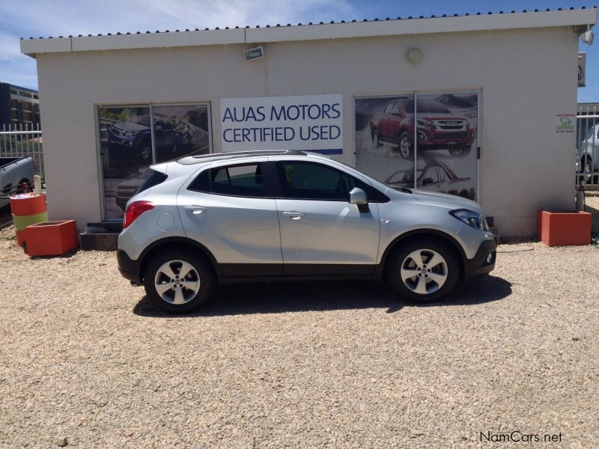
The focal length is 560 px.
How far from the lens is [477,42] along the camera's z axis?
30.8 ft

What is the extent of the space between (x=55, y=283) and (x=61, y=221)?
2.87 meters

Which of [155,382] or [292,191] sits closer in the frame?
[155,382]

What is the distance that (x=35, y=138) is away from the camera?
14141 millimetres

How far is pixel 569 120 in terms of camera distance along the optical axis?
30.7ft

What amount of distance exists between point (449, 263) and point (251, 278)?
210cm

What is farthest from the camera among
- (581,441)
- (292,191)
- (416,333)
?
(292,191)

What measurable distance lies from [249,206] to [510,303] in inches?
115

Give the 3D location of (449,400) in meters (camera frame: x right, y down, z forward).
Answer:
(1.01, 1.18, 3.75)

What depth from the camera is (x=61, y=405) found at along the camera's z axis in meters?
3.91

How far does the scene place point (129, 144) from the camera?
406 inches

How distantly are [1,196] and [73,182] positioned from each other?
9.74ft

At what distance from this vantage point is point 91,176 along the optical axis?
33.5ft

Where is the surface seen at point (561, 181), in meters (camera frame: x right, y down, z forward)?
(4.44, -0.73, 9.49)

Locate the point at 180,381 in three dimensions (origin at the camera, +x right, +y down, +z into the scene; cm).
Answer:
(-89, 118, 421)

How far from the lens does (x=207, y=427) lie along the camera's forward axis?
354 cm

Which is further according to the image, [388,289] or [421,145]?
[421,145]

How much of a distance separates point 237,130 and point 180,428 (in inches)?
279

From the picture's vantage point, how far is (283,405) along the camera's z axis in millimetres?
3775

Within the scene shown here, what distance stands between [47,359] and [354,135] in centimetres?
650

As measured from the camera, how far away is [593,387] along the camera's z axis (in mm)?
3859

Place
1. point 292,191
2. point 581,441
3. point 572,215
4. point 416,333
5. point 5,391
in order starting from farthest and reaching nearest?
1. point 572,215
2. point 292,191
3. point 416,333
4. point 5,391
5. point 581,441

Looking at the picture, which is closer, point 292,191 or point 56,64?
point 292,191
